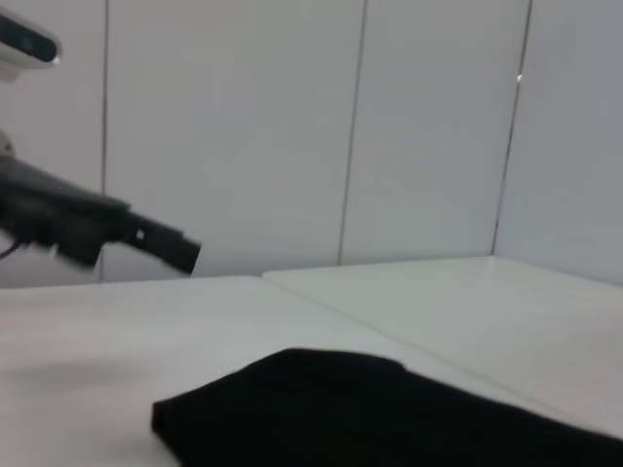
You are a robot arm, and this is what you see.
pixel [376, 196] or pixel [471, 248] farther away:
pixel [471, 248]
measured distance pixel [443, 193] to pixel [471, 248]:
15.1 cm
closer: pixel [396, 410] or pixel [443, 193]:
pixel [396, 410]
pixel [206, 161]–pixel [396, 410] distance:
52.7 cm
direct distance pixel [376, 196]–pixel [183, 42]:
41.8 cm
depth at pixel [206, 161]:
86.8 cm
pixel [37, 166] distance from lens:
75.6 cm
